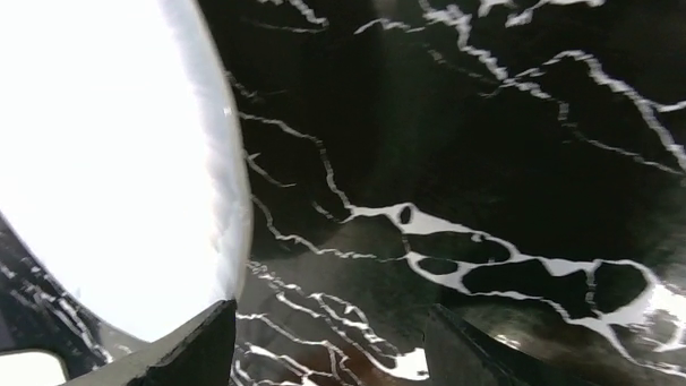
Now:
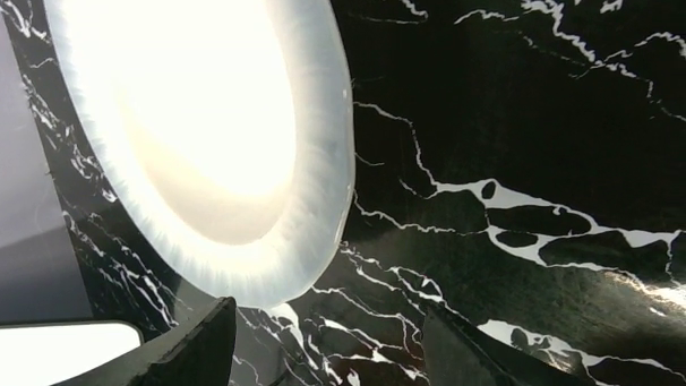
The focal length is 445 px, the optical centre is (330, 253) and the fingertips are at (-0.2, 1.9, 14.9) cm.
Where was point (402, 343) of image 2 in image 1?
[331, 370]
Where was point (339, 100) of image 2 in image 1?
[223, 121]
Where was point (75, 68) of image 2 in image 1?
out of view
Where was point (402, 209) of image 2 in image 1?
[318, 234]
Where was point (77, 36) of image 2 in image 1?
out of view
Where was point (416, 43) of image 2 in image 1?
[315, 54]
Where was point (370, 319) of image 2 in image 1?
[296, 346]
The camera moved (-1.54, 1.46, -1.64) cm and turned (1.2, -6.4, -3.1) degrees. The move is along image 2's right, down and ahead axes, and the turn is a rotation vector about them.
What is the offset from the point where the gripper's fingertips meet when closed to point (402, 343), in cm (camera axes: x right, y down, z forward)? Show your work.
Same point in image 1: (331, 370)
Lens distortion: small
With the camera's turn undone = (331, 370) rotated by (-1.2, 6.4, 3.1) degrees = (374, 382)
Disparity in y = 382 - 343 = 39 px
Pixels from centre = 382 - 253 = 129 px
Depth = (focal length * move down - pixels from centre * move ahead) / disparity = (445 * 1.46 - 129 * (-1.64)) / 39 = (649.7 - (-211.56)) / 39 = 861.26 / 39 = 22.1 cm
Right of the camera = (x - centre x) * depth / focal length = (402 - 330) * 22.1 / 445 = 3.6 cm
Down from the camera = (y - centre y) * depth / focal length = (343 - 253) * 22.1 / 445 = 4.5 cm
From the fingertips = (right, down, depth) - fingertips = (3.6, 4.5, 22.1) - (-0.2, 1.9, 14.9) = (3.8, 2.6, 7.2) cm
Between the fingers? no
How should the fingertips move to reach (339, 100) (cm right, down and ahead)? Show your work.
Same point in image 1: (223, 121)
Lens distortion: small
With the camera's turn undone = (223, 121) rotated by (-1.2, 6.4, 3.1) degrees = (282, 129)
Disparity in x = 282 - 339 = -57 px
Pixels from centre = 282 - 330 = -48 px
Depth = (focal length * move right - pixels from centre * move ahead) / disparity = (445 * (-1.54) - (-48) * (-1.64)) / (-57) = (-685.3 - 78.72) / (-57) = -764.02 / (-57) = 13.4 cm
Right of the camera = (x - centre x) * depth / focal length = (339 - 330) * 13.4 / 445 = 0.3 cm
Down from the camera = (y - centre y) * depth / focal length = (100 - 253) * 13.4 / 445 = -4.6 cm
From the fingertips = (right, down, depth) - fingertips = (0.3, -4.6, 13.4) - (-0.2, 1.9, 14.9) = (0.5, -6.5, -1.5) cm
Between the fingers? no
